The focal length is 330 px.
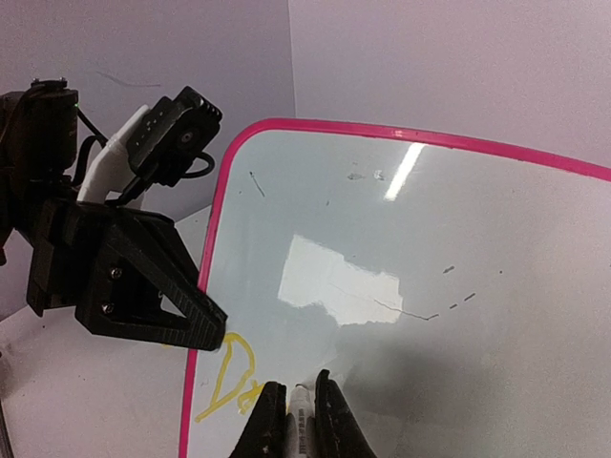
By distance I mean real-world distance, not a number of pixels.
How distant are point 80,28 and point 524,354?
622 millimetres

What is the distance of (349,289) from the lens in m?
0.134

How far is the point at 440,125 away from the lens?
526 millimetres

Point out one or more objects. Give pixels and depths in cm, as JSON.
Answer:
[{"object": "marker", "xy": [304, 421], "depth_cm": 7.8}]

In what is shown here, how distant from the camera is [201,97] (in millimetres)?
164

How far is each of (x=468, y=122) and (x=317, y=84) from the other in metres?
0.347

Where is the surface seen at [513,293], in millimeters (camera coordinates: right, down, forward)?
(84, 25, 109)

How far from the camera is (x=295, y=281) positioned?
0.471 feet

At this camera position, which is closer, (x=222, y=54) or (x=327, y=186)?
(x=327, y=186)

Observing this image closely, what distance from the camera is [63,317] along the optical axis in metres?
0.403

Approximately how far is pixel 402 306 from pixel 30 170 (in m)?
0.236

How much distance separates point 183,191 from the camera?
0.634 metres

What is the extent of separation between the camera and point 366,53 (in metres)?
0.562

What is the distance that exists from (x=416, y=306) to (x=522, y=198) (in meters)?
0.062

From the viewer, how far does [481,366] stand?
0.363 feet

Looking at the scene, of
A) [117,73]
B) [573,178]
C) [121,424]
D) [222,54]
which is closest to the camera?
[573,178]

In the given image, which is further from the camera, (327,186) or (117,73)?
(117,73)

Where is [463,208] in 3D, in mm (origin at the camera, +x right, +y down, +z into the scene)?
(65, -8, 119)
